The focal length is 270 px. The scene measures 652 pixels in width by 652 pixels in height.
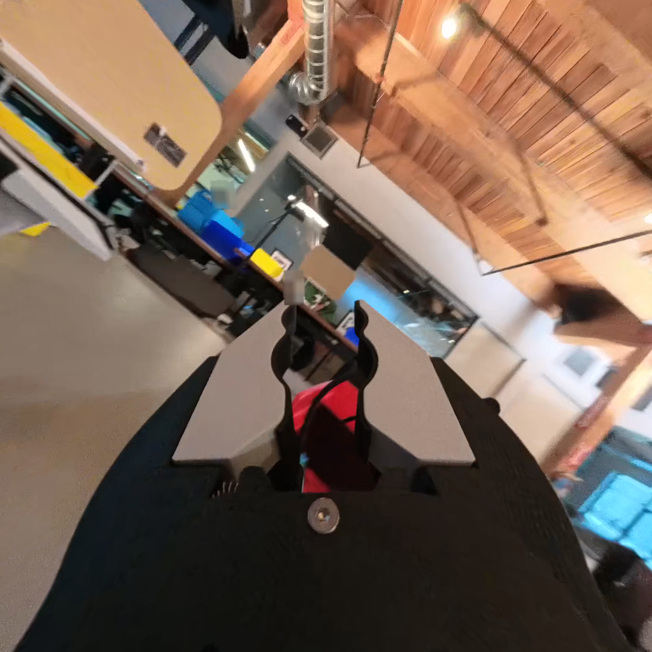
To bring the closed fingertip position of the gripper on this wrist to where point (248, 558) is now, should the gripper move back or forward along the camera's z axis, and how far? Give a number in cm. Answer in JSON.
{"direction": "back", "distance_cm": 10.8}

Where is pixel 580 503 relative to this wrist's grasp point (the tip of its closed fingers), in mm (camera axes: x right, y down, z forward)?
(3772, 2648, 3901)

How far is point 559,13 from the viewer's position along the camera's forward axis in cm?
155.8

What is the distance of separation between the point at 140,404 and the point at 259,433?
22.7cm

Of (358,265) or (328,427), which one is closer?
(328,427)

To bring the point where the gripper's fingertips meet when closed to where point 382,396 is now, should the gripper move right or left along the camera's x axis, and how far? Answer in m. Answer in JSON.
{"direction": "right", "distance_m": 0.017}

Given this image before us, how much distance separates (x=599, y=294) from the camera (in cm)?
356.7

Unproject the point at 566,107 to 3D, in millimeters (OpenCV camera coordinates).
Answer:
(1942, -1767, 2208)

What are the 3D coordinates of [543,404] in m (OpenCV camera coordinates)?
(3.275, 1.186, 4.126)

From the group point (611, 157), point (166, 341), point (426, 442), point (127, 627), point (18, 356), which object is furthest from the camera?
point (611, 157)

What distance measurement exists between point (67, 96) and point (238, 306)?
246.4 cm

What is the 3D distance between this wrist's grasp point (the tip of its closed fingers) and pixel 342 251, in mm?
1678

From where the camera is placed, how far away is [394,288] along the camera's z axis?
4136 mm

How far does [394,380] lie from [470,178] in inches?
168.97

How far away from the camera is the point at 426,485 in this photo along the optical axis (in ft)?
0.205

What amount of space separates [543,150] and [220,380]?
3.681m

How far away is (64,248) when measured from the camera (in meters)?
0.386

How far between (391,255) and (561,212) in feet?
6.396

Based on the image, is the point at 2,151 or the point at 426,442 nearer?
the point at 426,442

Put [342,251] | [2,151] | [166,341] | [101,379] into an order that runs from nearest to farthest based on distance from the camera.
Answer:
[2,151]
[101,379]
[166,341]
[342,251]

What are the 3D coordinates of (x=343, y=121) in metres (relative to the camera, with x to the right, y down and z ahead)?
(0.252, -2.889, 3.863)

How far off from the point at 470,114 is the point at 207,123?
10.241 ft

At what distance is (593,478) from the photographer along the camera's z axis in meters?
4.048

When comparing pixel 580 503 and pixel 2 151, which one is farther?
pixel 580 503

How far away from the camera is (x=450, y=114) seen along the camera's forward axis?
8.753 feet

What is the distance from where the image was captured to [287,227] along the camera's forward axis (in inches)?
160.28

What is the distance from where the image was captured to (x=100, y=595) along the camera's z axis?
41mm
